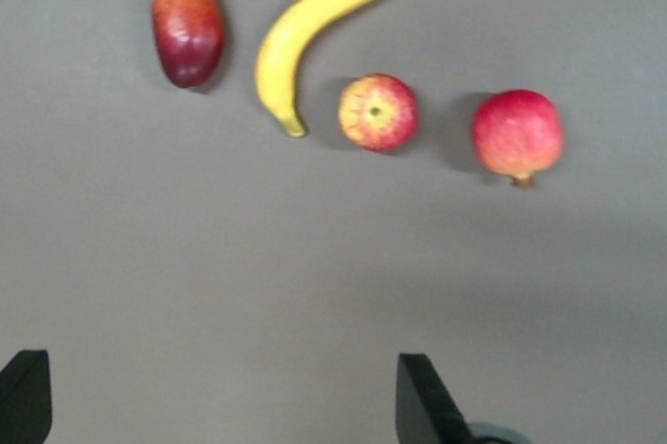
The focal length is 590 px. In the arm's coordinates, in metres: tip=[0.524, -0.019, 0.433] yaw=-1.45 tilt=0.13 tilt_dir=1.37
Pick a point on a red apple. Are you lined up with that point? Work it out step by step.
Red apple: at (377, 113)
Where the gripper would land: (303, 201)
Gap right in the picture ≈ 0.070 m
Gap up in the picture ≈ 0.085 m
Picture right, in the arm's axes = (cos(yaw), sin(yaw)) = (cos(-1.45), sin(-1.45)) = (0.121, -0.993)
Picture up, in the arm's axes = (-sin(yaw), cos(yaw)) = (0.993, 0.121)
Move = gap right · picture right + gap up · picture up = 0.070 · (0.121, -0.993) + 0.085 · (0.993, 0.121) = (0.093, -0.059) m
Goal = tip + move = (0.524, -0.019) + (0.093, -0.059) = (0.617, -0.078) m
Length of the move = √(0.093² + (-0.059)²) = 0.110 m
Lined up (within 0.02 m)? 0.110 ≥ 0.02, so no
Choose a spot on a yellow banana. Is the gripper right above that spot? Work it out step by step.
Yellow banana: at (297, 25)
Where the gripper would land: (303, 201)
Gap right in the picture ≈ -0.001 m
Gap up in the picture ≈ 0.169 m
Picture right, in the arm's axes = (cos(yaw), sin(yaw)) = (cos(-1.45), sin(-1.45)) = (0.121, -0.993)
Picture up, in the arm's axes = (-sin(yaw), cos(yaw)) = (0.993, 0.121)
Move = gap right · picture right + gap up · picture up = -0.001 · (0.121, -0.993) + 0.169 · (0.993, 0.121) = (0.168, 0.021) m
Goal = tip + move = (0.524, -0.019) + (0.168, 0.021) = (0.692, 0.002) m
Length of the move = √(0.168² + 0.021²) = 0.169 m
Lined up (within 0.02 m)? 0.169 ≥ 0.02, so no
